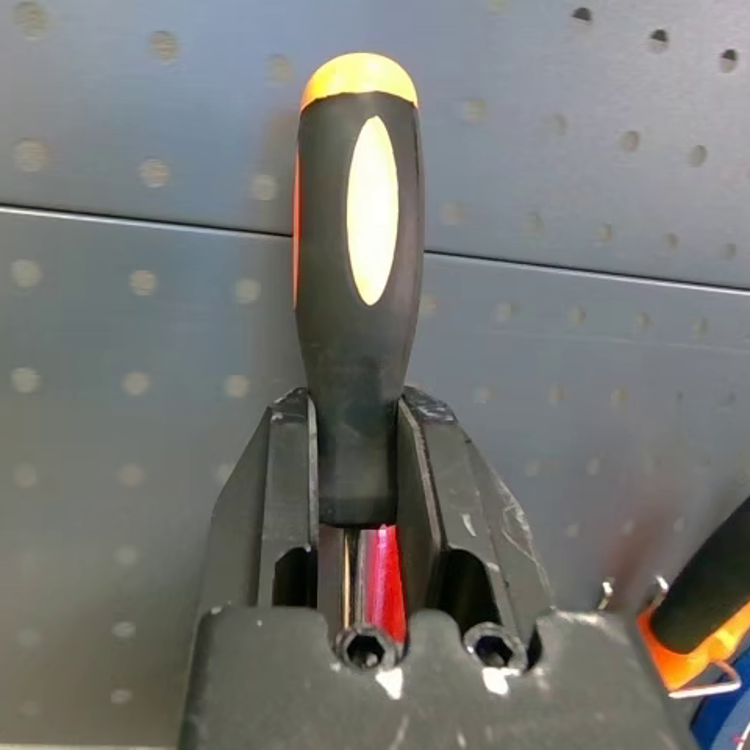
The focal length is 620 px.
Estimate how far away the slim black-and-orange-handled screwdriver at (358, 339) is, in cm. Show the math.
True size ≈ 8.5 cm
Edge pixels: (358, 53), (358, 525)
Apparent size = 525 - 53 = 472 px
Distance = focal length * true size / apparent size = 620 * 8.5 / 472 = 11.2 cm
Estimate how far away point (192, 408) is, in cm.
15.2
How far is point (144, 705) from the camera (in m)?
0.18
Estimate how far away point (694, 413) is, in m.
0.21
